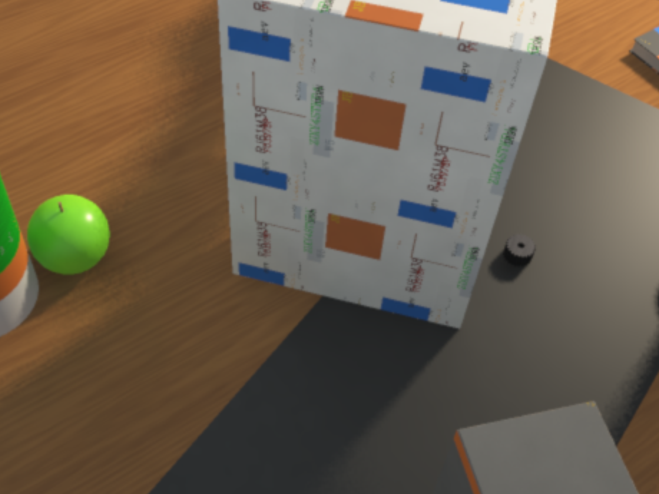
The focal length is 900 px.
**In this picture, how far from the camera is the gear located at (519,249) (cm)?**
74.0 cm or so.

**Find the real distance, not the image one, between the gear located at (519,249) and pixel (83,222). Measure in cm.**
The distance is about 34.8 cm.

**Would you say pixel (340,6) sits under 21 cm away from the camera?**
no

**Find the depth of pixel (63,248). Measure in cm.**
67.7 cm or so.

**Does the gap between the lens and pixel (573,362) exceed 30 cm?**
yes

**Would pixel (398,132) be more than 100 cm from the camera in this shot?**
no

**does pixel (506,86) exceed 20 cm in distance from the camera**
yes

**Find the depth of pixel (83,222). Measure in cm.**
Close to 68.3 cm.

